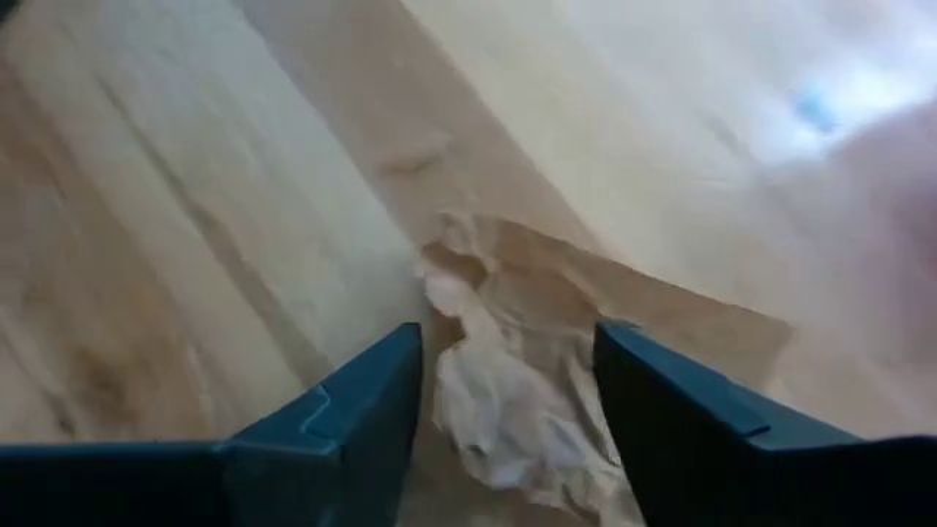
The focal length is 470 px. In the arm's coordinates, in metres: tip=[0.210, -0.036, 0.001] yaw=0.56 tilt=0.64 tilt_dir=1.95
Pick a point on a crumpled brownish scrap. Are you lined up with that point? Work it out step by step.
Crumpled brownish scrap: pixel (505, 395)
Where the gripper would land if lowered vertically: (499, 350)
Gap right in the image ≈ 0.001 m
Gap up in the image ≈ -0.011 m
Image right, in the arm's axes = (cos(yaw), sin(yaw)) = (cos(0.56), sin(0.56)) = (0.847, 0.531)
Image up, in the arm's axes = (-sin(yaw), cos(yaw)) = (-0.531, 0.847)
Move = gap right × image right + gap up × image up = 0.001 × (0.847, 0.531) + (-0.011) × (-0.531, 0.847) = (0.007, -0.009) m
Goal = tip + move = (0.210, -0.036) + (0.007, -0.009) = (0.217, -0.045) m
Distance to move = √(0.007² + (-0.009)²) = 0.011 m
Lined up (within 0.02 m)? 0.011 < 0.02, so yes
